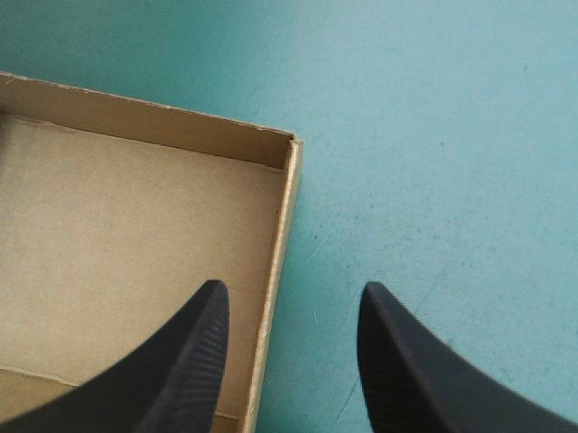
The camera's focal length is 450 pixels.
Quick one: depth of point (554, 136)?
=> 33.4 centimetres.
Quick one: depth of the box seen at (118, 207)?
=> 33.0 centimetres.
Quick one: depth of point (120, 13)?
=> 35.4 centimetres.
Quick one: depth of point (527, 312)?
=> 31.6 centimetres.
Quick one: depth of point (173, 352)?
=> 8.3 centimetres.
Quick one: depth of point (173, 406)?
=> 7.1 centimetres.
